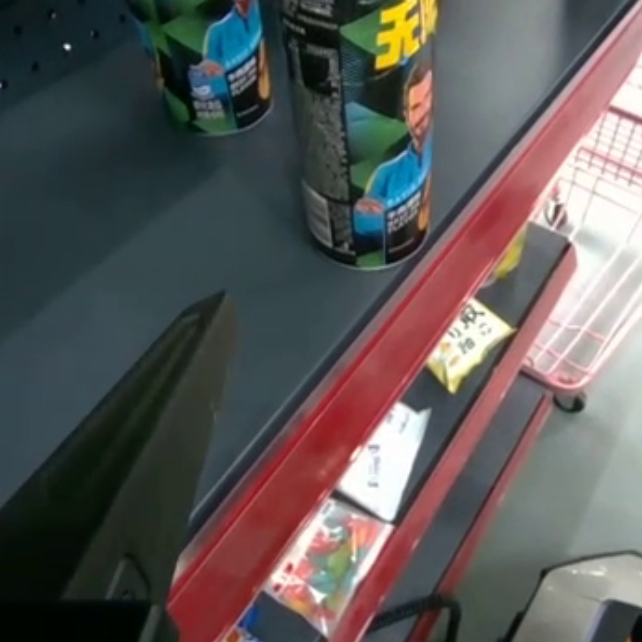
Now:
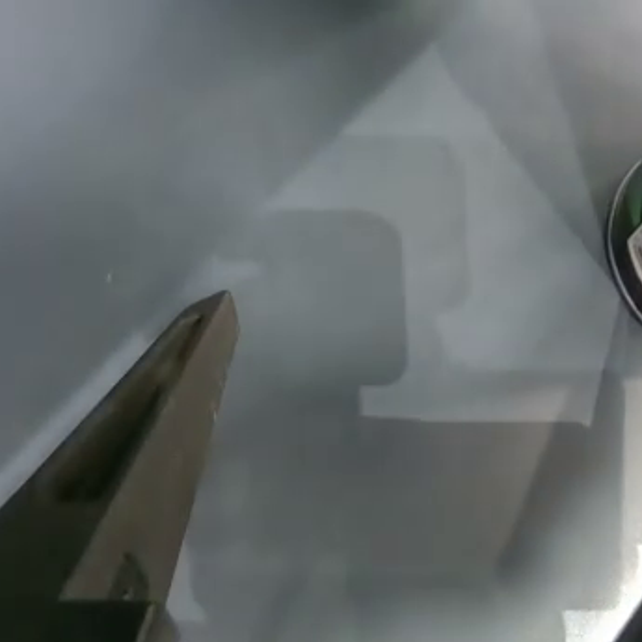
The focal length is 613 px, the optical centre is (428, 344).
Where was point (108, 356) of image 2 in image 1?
[71, 283]
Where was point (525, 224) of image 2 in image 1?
[286, 213]
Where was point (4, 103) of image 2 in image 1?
[19, 190]
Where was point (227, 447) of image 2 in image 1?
[132, 312]
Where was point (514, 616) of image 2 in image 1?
[275, 358]
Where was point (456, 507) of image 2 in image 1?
[248, 321]
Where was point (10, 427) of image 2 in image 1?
[16, 316]
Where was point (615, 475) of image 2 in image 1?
[326, 300]
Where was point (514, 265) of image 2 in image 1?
[280, 229]
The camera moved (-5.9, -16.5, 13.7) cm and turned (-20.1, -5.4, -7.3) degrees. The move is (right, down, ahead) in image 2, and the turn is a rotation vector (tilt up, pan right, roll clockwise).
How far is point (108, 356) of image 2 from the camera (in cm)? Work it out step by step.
Same point in image 1: (71, 283)
Lens distortion: small
Without the rotation = (71, 283) rotated by (20.1, 5.4, 7.3) degrees = (135, 11)
Disparity in y = 11 - 356 = -345 px
Pixels from centre = 11 - 344 = -333 px
Depth = (focal length · move down - pixels from centre · move ahead) / disparity = (613 · (-16.5) - (-333) · 13.7) / (-345) = (-10114.5 - (-4562.1)) / (-345) = -5552.4 / (-345) = 16.1 cm
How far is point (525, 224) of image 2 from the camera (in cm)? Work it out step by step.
Same point in image 1: (286, 213)
Lens distortion: small
Without the rotation = (286, 213) rotated by (20.1, 5.4, 7.3) degrees = (364, -53)
Disparity in y = -53 - 224 = -277 px
Pixels from centre = -53 - 344 = -397 px
Depth = (focal length · move down - pixels from centre · move ahead) / disparity = (613 · (-16.5) - (-397) · 13.7) / (-277) = (-10114.5 - (-5438.9)) / (-277) = -4675.6 / (-277) = 16.9 cm
